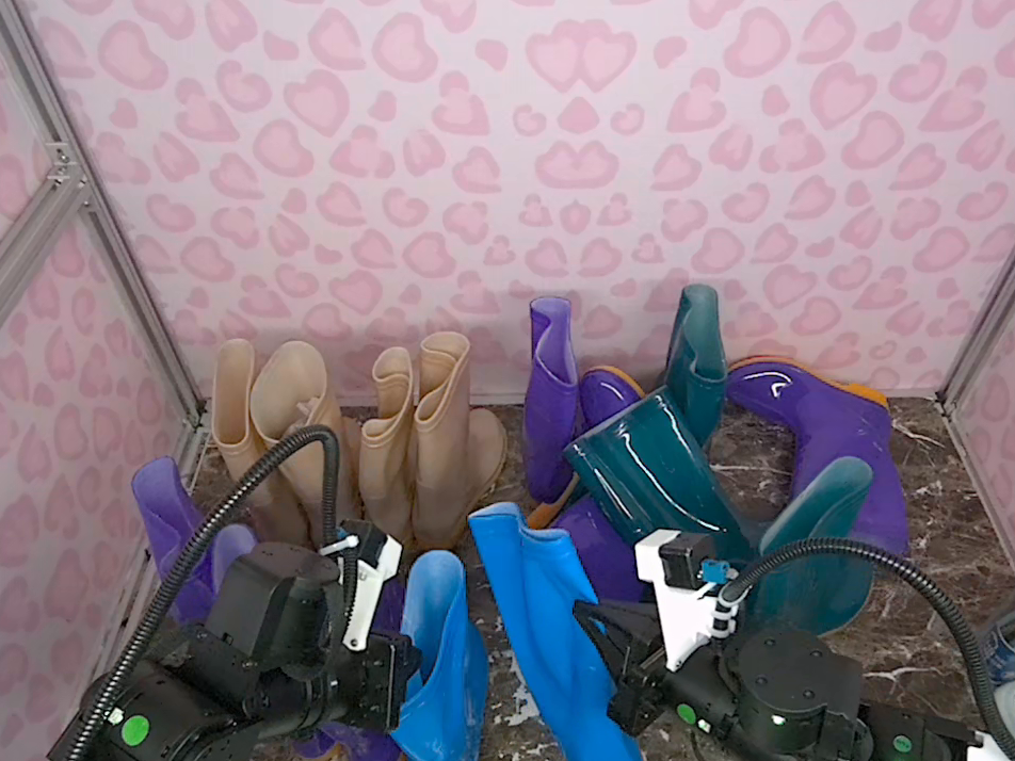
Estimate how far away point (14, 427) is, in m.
0.880
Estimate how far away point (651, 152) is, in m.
0.982
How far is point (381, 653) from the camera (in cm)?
57.2
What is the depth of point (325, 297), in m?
1.125
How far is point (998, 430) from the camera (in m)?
1.173
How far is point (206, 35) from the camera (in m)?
0.870
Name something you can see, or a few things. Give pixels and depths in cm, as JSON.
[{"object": "aluminium corner frame post", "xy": [69, 190], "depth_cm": 91.5}, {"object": "purple rain boot lying", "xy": [562, 406], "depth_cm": 90.7}]
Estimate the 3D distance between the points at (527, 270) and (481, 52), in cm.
28.8
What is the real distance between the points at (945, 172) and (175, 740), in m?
1.038
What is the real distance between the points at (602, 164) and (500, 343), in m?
0.310
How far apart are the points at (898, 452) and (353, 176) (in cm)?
85.2
